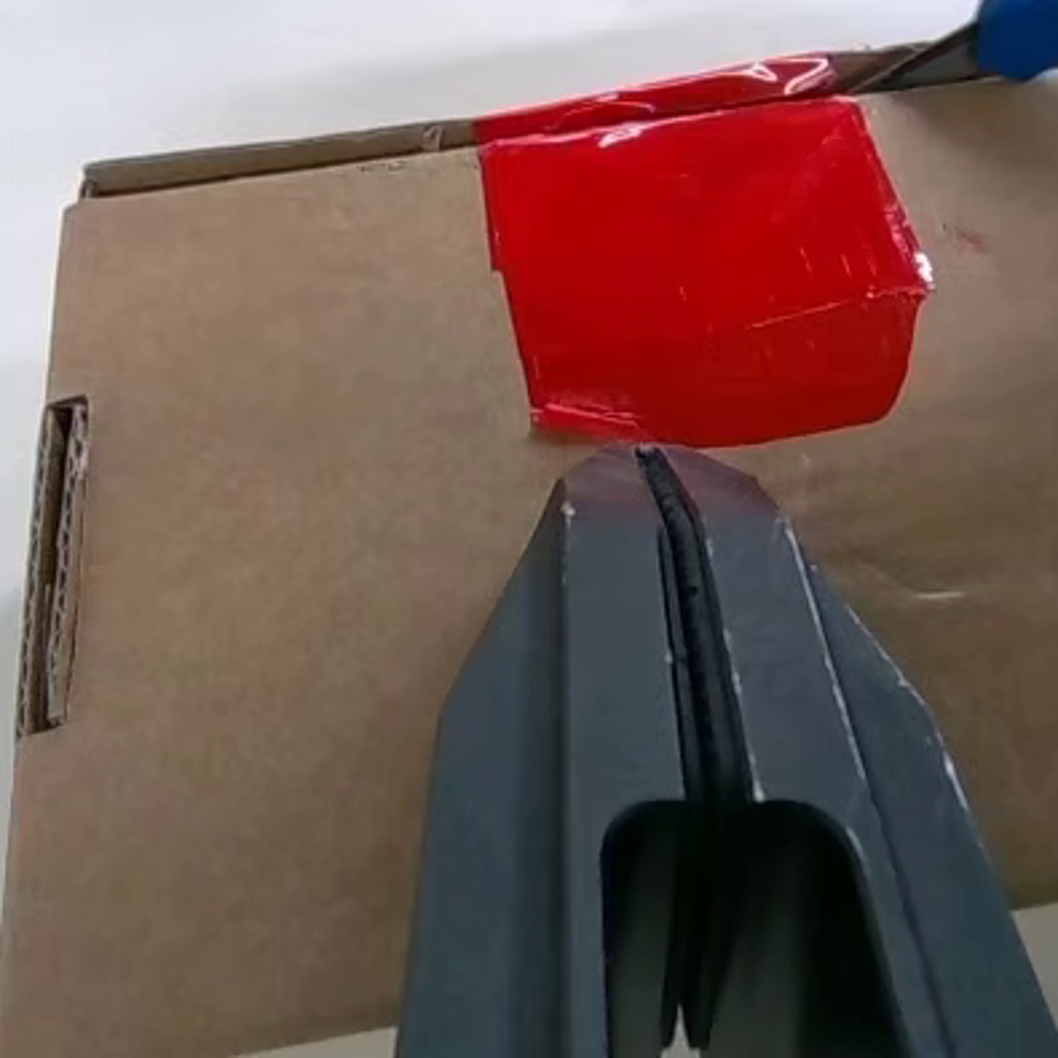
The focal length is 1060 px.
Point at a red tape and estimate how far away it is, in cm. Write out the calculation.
Position in the image: (700, 271)
Edge pixels: (510, 306), (919, 253)
Apparent size = √((919 − 510)² + (306 − 253)²) = 412 px
Physical size ≈ 4.8 cm
Distance = focal length × physical size / apparent size = 1060 × 4.8 / 412 = 12.3 cm
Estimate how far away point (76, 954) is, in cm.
8.4
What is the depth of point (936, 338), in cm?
11.6
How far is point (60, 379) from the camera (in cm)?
11.6
